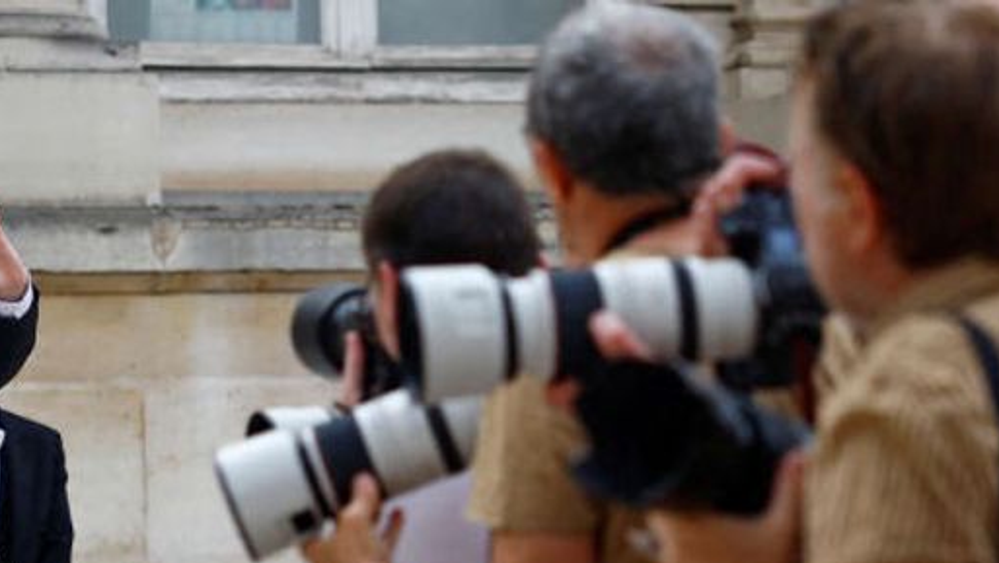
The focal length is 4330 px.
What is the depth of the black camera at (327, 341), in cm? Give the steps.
Opposite edges: (316, 288), (364, 399)
Real size ≈ 15.0 cm
Size in pixels = √((364 - 316)² + (399 - 288)²) = 121 px
Distance = focal length × real size / size in pixels = 4330 × 15.0 / 121 = 536.8 cm
